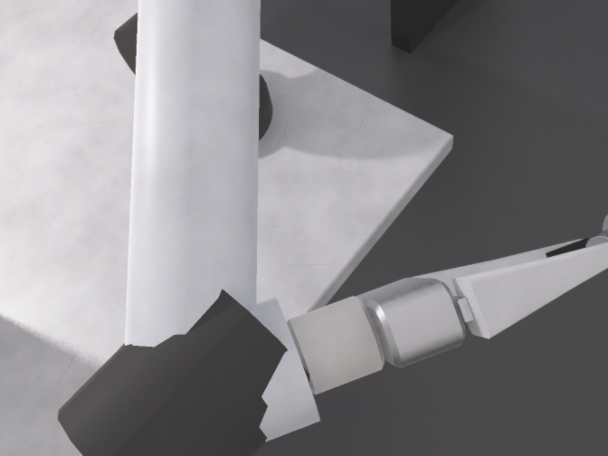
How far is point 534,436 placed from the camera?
3.707 ft

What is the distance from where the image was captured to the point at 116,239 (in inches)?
28.58

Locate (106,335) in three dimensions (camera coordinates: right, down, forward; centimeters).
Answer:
(-21.2, 11.5, 66.9)

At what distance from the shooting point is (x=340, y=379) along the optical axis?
379 mm

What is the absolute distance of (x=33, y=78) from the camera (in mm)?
875

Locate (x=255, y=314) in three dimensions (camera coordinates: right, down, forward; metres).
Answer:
(-0.029, 0.052, 0.375)

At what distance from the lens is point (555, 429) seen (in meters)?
1.13

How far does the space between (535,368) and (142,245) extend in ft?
3.30

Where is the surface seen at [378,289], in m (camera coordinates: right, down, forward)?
(0.050, 0.041, 0.421)

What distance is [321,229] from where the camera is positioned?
69.5 cm

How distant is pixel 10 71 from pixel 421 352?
77.8 cm

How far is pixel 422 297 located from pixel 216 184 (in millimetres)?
135

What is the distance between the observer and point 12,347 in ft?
2.22

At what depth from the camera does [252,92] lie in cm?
39.6

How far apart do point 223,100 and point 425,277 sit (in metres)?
0.18

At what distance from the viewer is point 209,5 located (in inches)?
14.91
